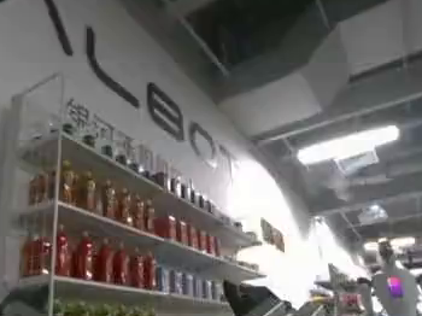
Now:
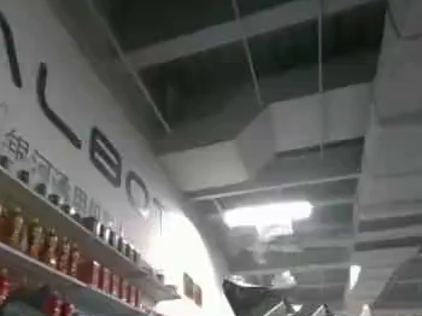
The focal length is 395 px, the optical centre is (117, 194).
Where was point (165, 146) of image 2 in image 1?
[225, 91]
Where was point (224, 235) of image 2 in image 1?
[300, 175]
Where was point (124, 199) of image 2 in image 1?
[190, 152]
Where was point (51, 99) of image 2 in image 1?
[102, 62]
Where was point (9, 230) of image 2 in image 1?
[83, 195]
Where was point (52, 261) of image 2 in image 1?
[129, 219]
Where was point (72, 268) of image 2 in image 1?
[149, 225]
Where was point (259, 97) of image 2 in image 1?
[325, 17]
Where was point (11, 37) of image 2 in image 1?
[54, 7]
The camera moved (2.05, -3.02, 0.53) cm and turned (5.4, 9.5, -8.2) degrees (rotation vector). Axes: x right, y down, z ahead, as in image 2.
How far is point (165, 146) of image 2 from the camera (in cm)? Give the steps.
In image 1: (225, 91)
Lens distortion: small
Without the rotation = (225, 91) rotated by (-5.4, -9.5, 8.2) degrees = (166, 144)
Parallax in y = 144 - 146 = -2 px, too small to triangulate
Depth ~ 355.8 cm
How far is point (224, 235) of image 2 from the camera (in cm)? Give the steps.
In image 1: (300, 175)
Lens distortion: small
Without the rotation = (300, 175) rotated by (-5.4, -9.5, 8.2) degrees = (224, 233)
Parallax in y = 233 - 235 = -2 px, too small to triangulate
Depth ~ 516.0 cm
